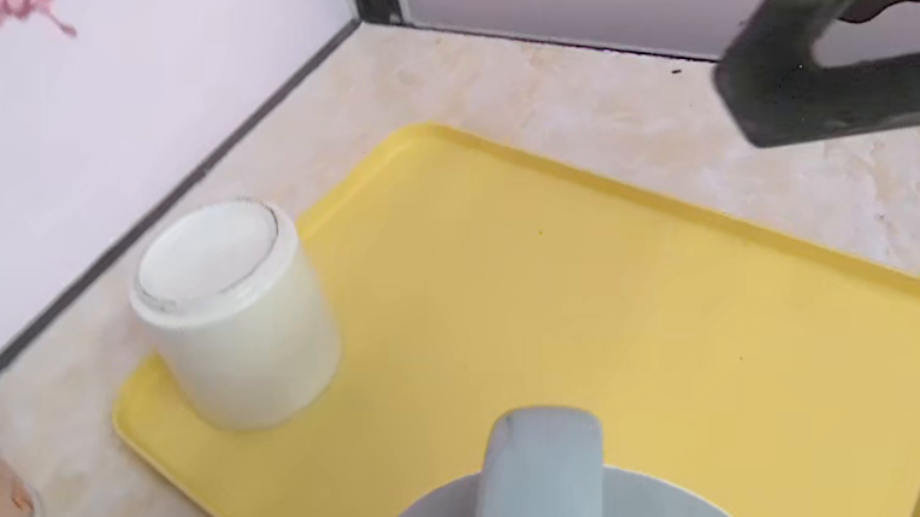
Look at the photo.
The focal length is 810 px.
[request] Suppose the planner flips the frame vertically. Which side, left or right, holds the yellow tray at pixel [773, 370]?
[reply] Right.
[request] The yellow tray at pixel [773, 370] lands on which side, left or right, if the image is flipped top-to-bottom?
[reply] Right.
